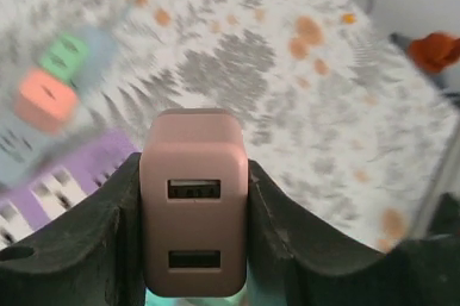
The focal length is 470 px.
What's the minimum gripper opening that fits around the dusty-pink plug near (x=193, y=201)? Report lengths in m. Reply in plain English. It's about 0.025 m across.
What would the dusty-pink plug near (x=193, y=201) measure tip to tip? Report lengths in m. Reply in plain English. It's 0.048 m long.
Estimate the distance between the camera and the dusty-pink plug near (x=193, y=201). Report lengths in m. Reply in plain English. About 0.111 m.
